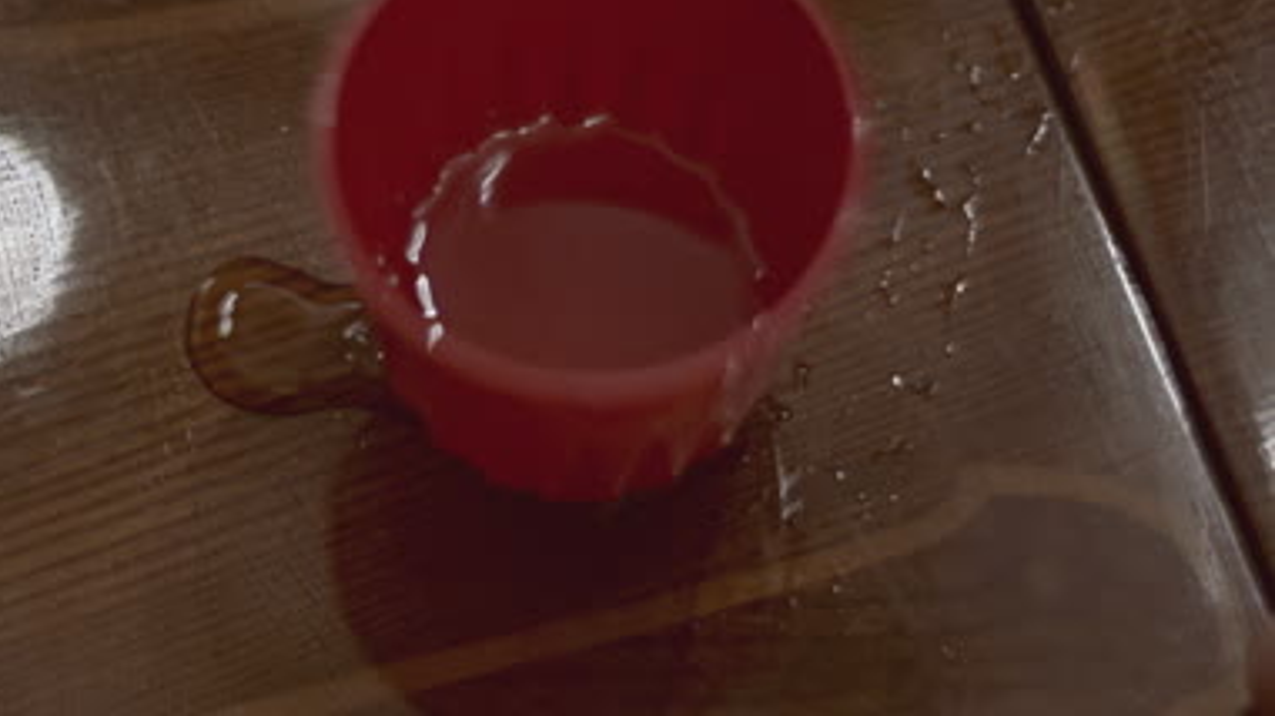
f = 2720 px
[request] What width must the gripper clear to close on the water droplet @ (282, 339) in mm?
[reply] Approximately 16mm.
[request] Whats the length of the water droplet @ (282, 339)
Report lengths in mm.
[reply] Approximately 23mm.
